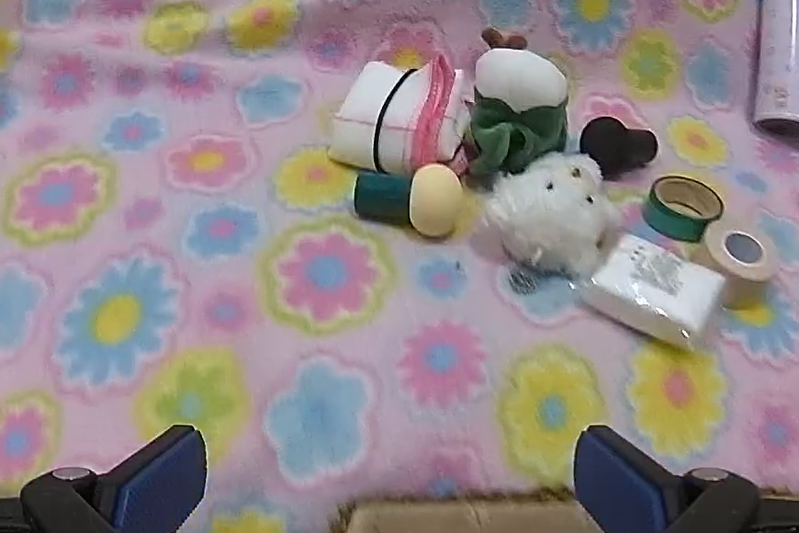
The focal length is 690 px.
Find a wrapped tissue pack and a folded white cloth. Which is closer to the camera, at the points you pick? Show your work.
Wrapped tissue pack: at (654, 288), depth: about 30.7 cm
Folded white cloth: at (389, 119), depth: about 38.8 cm
Comparison: 30.7 < 38.8
Closer: wrapped tissue pack
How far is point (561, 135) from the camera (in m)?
0.420
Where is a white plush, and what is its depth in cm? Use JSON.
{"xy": [549, 214], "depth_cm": 33.8}
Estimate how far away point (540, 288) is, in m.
0.346
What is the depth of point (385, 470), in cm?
27.4
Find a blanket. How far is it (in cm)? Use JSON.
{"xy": [206, 322], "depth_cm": 31.4}
